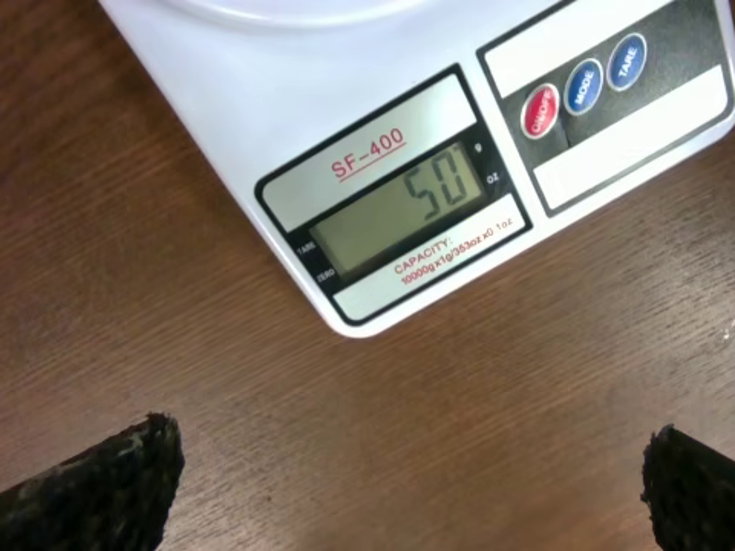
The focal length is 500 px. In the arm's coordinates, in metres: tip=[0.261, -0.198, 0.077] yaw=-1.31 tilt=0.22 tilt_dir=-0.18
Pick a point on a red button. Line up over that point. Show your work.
Red button: at (541, 106)
Where the gripper would land: (398, 322)
Error right in the picture ≈ 0.042 m
Error up in the picture ≈ 0.068 m
Picture right, in the arm's axes = (cos(yaw), sin(yaw)) = (cos(-1.31), sin(-1.31)) = (0.258, -0.966)
Picture up, in the arm's axes = (-sin(yaw), cos(yaw)) = (0.966, 0.258)
Move = error right · picture right + error up · picture up = 0.042 · (0.258, -0.966) + 0.068 · (0.966, 0.258) = (0.077, -0.023) m
New position = tip + move = (0.261, -0.198) + (0.077, -0.023) = (0.338, -0.221) m
Length of the move = √(0.077² + (-0.023)²) = 0.080 m
Lined up already (within 0.02 m)? 0.080 ≥ 0.02, so no
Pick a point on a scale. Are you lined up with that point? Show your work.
Scale: at (418, 129)
Where the gripper would land: (398, 322)
Error right in the picture ≈ 0.006 m
Error up in the picture ≈ 0.062 m
Picture right, in the arm's axes = (cos(yaw), sin(yaw)) = (cos(-1.31), sin(-1.31)) = (0.258, -0.966)
Picture up, in the arm's axes = (-sin(yaw), cos(yaw)) = (0.966, 0.258)
Move = error right · picture right + error up · picture up = 0.006 · (0.258, -0.966) + 0.062 · (0.966, 0.258) = (0.061, 0.010) m
New position = tip + move = (0.261, -0.198) + (0.061, 0.010) = (0.322, -0.188) m
Length of the move = √(0.061² + 0.010²) = 0.062 m
Lined up (within 0.02 m)? 0.062 ≥ 0.02, so no
